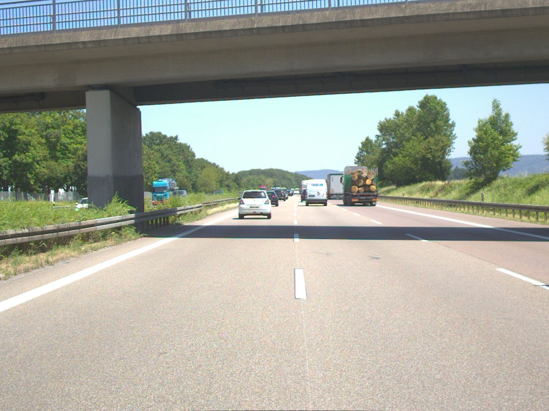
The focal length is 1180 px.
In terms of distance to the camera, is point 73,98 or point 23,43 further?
point 73,98

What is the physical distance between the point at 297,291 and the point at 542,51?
20.6m

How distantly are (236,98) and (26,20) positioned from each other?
1025 centimetres

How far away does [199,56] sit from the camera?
39.6 m

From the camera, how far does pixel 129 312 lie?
48.5 feet

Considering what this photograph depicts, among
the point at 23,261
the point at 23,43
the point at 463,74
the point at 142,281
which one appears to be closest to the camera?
the point at 142,281

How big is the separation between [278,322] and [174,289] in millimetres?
4751

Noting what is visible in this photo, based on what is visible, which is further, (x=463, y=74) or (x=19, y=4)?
(x=463, y=74)

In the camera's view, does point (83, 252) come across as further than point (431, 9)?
No

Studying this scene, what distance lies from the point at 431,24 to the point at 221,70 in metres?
7.82

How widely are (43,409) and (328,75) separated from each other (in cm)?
3768

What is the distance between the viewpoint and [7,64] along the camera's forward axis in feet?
137

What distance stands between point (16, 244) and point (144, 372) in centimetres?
1449

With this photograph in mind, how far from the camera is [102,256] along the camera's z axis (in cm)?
2677

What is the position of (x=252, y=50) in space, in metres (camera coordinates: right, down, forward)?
(-0.73, -5.12, 38.99)

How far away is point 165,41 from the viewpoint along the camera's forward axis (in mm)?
37604

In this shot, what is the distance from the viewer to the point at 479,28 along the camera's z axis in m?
35.8

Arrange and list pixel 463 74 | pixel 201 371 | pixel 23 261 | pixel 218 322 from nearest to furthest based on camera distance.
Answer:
pixel 201 371 → pixel 218 322 → pixel 23 261 → pixel 463 74

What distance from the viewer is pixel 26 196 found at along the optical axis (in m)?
27.4

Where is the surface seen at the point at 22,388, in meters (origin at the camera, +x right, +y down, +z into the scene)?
(-1.96, 1.42, 9.13)

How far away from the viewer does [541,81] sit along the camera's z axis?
42329mm

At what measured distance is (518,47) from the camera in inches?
1416

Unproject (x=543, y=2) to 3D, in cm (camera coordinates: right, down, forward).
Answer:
(763, -574, 3330)
